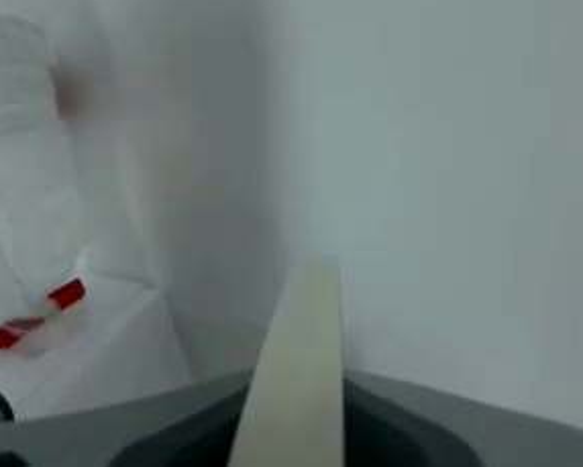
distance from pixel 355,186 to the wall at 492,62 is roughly 16.7 centimeters
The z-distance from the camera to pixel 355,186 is 28.4 centimeters.
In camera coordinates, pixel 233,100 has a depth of 27.4 centimeters.
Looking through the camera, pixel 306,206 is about 30.2 centimeters away.
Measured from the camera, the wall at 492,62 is 21.4 centimeters away.
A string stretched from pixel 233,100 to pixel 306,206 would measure 12.5 centimeters.
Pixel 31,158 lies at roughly 22.5 centimeters from the camera.
